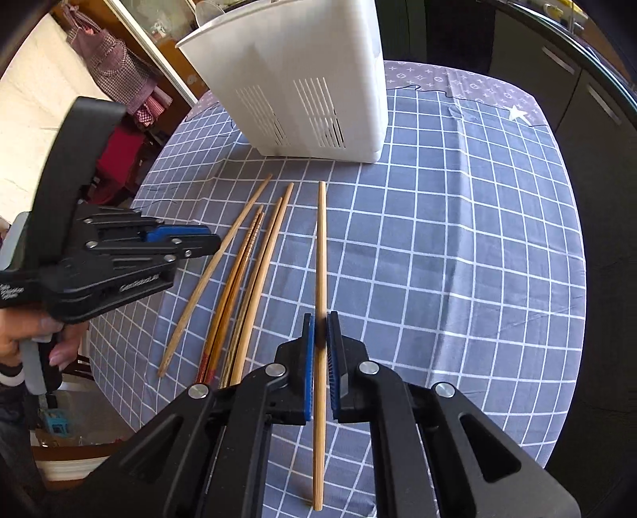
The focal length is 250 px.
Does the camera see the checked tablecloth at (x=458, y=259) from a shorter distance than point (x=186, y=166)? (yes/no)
Yes.

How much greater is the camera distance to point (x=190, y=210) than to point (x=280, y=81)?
117 mm.

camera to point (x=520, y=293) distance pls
138 mm.

